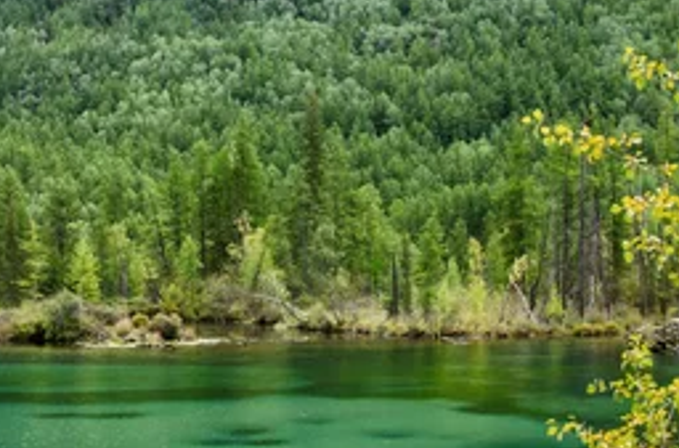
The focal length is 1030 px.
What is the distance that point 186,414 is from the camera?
43.5 meters

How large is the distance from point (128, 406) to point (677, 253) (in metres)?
40.2

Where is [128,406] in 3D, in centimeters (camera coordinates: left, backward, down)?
(962, -4581, 835)

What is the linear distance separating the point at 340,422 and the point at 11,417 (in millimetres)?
14108

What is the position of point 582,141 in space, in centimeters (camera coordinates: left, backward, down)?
(-189, -829, -63)

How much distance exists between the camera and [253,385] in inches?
2131

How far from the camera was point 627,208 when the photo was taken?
26.7 ft

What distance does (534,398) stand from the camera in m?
48.2

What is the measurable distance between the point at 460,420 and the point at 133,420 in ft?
44.3

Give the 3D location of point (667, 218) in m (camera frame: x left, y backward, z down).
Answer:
(-2.37, -7.69, -0.02)

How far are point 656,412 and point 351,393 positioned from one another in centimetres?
4331

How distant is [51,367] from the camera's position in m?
65.1

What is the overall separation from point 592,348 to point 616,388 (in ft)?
233

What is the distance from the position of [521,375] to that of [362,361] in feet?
42.5

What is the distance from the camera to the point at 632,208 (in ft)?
26.2

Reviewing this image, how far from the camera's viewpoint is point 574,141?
833 cm

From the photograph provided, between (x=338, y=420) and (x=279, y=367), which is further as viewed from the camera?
(x=279, y=367)

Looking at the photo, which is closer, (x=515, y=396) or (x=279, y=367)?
(x=515, y=396)

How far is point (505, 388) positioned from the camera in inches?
2072

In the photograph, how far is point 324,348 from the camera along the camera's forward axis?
260ft
